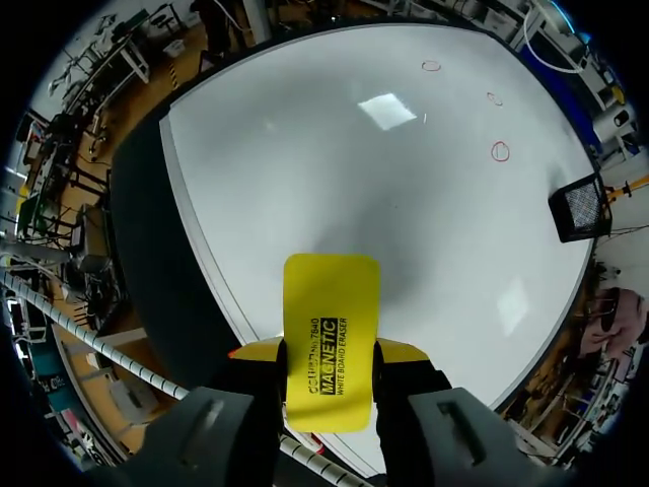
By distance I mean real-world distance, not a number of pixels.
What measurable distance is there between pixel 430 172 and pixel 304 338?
180mm

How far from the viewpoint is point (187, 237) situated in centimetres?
17.5

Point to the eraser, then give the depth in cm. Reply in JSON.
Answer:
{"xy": [330, 315], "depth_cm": 9.4}

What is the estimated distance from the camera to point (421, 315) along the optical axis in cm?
16.5

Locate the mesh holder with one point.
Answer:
(582, 206)

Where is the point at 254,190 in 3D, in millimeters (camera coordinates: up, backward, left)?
(52, -179, 68)

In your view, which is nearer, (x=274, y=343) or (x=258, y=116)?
(x=274, y=343)

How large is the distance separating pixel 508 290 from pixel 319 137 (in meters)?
0.252

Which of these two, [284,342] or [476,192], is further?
[476,192]

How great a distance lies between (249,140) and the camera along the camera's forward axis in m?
0.185

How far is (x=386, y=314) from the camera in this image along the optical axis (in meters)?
0.166

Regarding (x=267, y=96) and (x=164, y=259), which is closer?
(x=164, y=259)

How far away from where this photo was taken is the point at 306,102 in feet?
0.625

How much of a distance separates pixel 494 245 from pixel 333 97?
0.231 metres

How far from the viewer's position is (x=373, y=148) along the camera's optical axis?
0.600 feet

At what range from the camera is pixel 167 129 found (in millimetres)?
191

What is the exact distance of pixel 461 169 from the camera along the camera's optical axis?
0.181 meters

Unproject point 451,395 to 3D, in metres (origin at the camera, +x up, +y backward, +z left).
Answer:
(-0.048, -0.049, -0.040)

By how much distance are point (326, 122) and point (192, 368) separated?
285 mm
